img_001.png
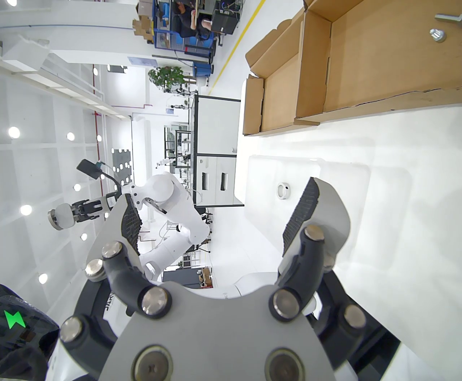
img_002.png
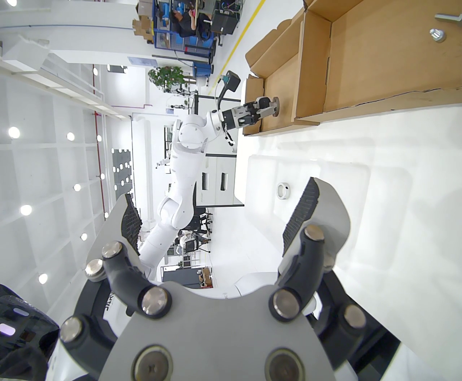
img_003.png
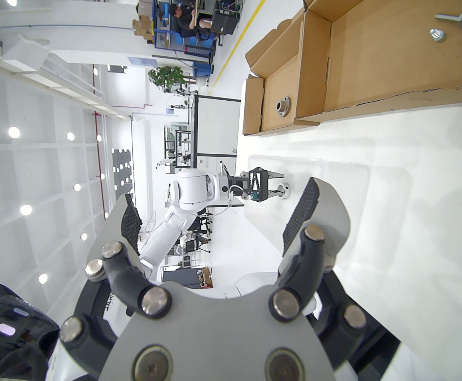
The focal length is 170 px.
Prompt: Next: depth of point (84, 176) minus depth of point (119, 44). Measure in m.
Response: ~1.50 metres

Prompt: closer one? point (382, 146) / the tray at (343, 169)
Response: Point (382, 146)

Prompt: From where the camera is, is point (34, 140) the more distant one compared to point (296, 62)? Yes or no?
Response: Yes

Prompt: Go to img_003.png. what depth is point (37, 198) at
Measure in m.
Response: ~3.55 metres

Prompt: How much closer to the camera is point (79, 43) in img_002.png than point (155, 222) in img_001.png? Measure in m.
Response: 2.45 metres

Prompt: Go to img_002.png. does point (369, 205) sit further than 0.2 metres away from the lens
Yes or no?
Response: Yes

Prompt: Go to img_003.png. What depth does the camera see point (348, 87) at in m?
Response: ~0.30 metres

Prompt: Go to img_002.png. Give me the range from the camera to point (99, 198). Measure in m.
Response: ~5.67 metres

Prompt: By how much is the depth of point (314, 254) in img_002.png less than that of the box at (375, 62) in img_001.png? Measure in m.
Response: 0.18 metres

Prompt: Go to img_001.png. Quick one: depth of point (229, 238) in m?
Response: ~3.52 metres

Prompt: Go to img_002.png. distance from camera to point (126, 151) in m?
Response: ~5.84 metres

